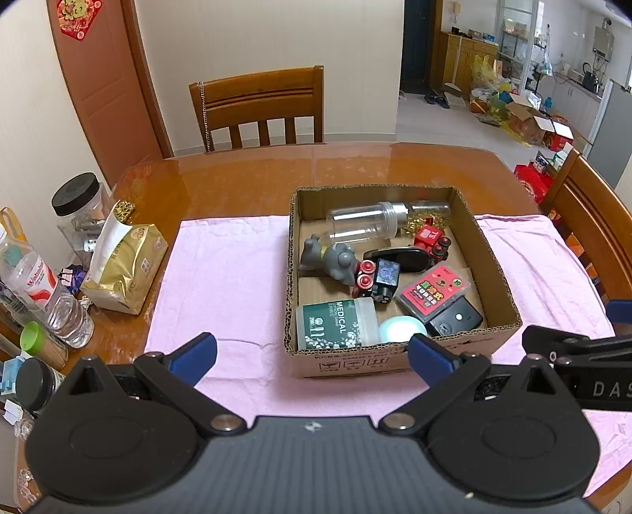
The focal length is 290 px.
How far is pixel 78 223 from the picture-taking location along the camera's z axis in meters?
0.349

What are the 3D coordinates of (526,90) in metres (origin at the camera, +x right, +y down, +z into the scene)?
(2.646, -2.169, 2.411)

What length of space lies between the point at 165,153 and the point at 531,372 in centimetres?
250.9

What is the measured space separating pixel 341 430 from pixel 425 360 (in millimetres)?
70

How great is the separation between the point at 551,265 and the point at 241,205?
1.834 ft

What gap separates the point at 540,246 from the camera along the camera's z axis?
0.413m

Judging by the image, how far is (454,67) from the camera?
269.1 centimetres

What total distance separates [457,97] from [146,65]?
133.30 inches

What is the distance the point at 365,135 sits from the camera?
2.091 meters

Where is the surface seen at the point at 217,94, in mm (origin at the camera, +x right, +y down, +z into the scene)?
(-274, -492, 710)

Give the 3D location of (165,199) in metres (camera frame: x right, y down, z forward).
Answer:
(-0.297, -0.135, 0.533)

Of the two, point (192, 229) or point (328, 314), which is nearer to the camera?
point (328, 314)

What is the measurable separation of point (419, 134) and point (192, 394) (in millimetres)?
2618

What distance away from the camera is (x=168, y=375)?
7.7 centimetres

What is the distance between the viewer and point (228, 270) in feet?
1.347

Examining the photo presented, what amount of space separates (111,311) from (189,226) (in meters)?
0.196

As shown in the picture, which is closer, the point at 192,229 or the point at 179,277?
the point at 179,277

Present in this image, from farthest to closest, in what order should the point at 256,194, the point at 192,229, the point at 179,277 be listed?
the point at 256,194
the point at 192,229
the point at 179,277

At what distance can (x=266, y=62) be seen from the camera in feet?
5.316

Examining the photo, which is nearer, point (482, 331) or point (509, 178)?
point (482, 331)

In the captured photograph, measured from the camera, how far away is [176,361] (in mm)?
98

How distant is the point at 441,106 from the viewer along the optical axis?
2.757 metres

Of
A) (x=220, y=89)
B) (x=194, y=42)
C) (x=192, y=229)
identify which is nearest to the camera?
(x=192, y=229)
